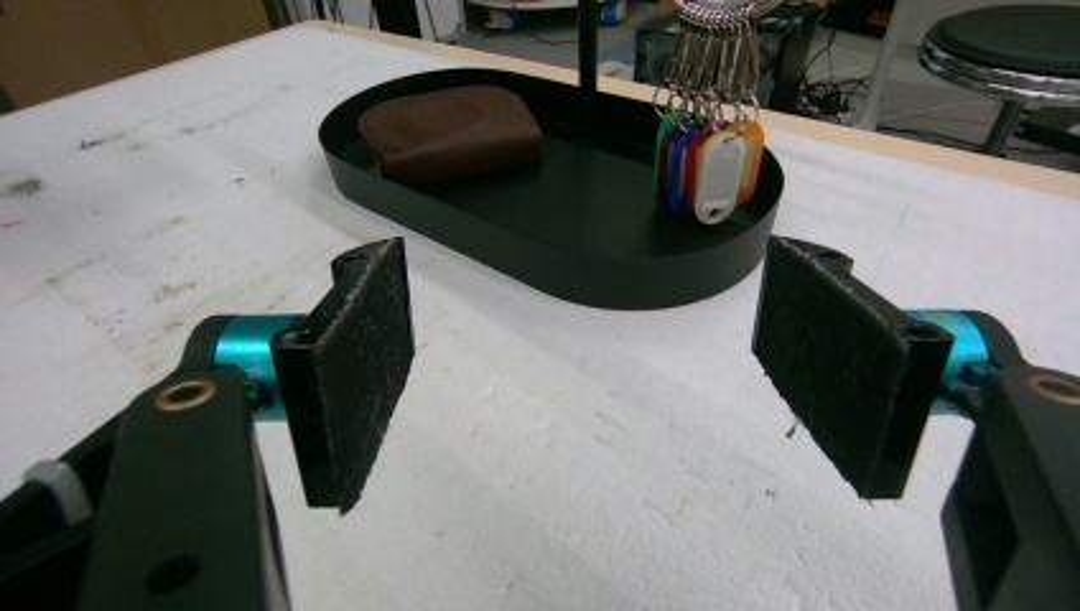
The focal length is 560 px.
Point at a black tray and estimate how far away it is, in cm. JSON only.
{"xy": [564, 222], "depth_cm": 30.8}
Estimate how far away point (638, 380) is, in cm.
22.2
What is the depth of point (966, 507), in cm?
7.1
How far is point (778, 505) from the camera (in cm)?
17.9
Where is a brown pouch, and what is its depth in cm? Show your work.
Position in the image: (447, 133)
Edge pixels: (371, 148), (534, 121)
Apparent span = √((534 − 371)² + (148 − 121)²) = 165 px
Physical span ≈ 10.0 cm
Distance = focal length × physical span / apparent span = 560 × 10.0 / 165 = 33.9 cm
